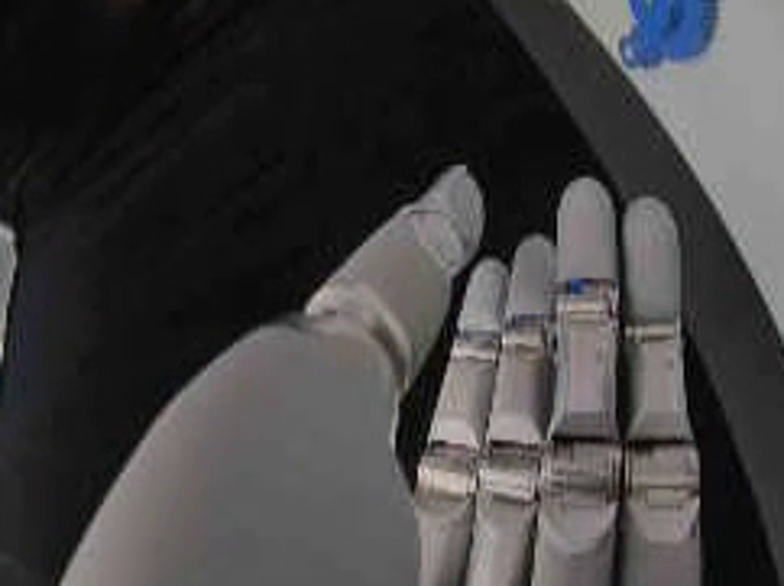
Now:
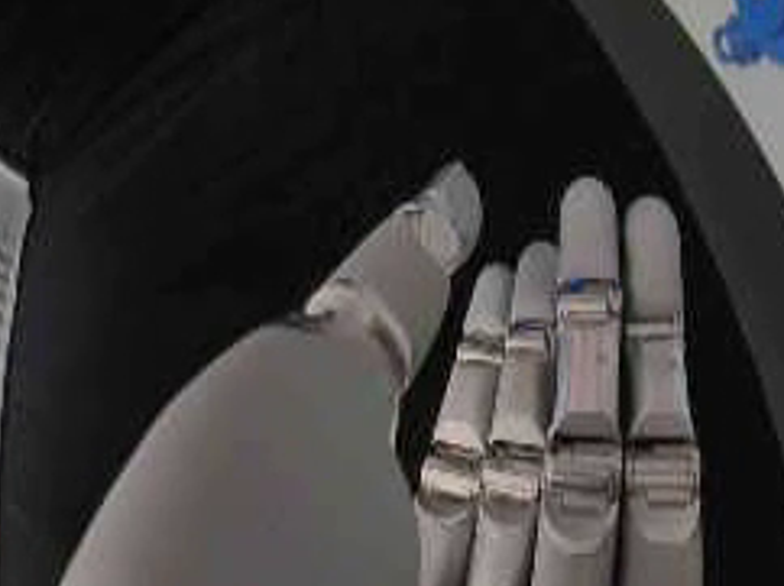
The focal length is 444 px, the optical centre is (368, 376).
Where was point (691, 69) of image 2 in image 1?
[612, 80]
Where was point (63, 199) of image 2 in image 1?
[48, 251]
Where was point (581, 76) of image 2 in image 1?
[536, 104]
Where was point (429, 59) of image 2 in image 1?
[393, 101]
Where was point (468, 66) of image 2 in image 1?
[429, 104]
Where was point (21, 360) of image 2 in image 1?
[9, 410]
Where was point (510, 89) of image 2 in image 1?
[469, 122]
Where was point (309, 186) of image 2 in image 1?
[283, 228]
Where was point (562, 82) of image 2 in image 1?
[518, 112]
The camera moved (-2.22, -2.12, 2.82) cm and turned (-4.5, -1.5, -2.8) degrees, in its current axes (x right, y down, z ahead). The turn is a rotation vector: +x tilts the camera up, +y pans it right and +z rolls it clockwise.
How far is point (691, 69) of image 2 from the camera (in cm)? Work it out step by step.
Match in image 1: (612, 80)
Lens distortion: too large to triangulate
Depth ~ 22.5 cm
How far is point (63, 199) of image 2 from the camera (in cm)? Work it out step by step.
Match in image 1: (48, 251)
Lens distortion: too large to triangulate
Depth ~ 129.8 cm
